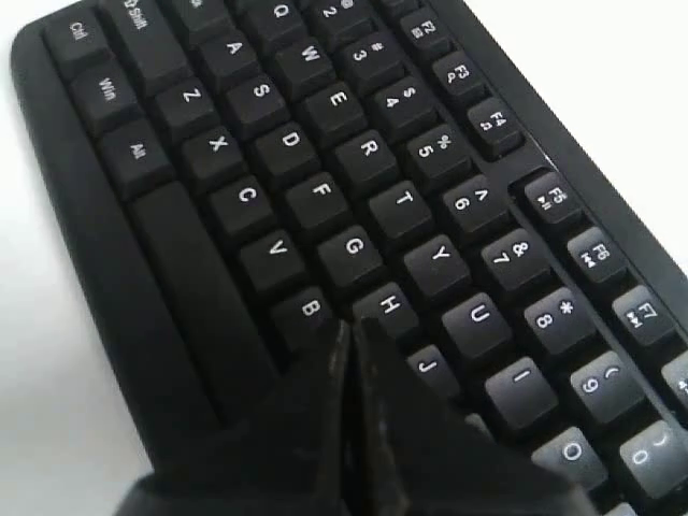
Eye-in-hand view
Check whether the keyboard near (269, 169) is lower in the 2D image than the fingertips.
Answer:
no
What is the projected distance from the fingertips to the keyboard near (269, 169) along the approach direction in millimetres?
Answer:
50
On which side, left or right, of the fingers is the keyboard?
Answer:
left
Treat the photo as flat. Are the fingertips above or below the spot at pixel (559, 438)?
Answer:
above
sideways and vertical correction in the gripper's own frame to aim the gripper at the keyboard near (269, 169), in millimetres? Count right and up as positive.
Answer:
-22, 39
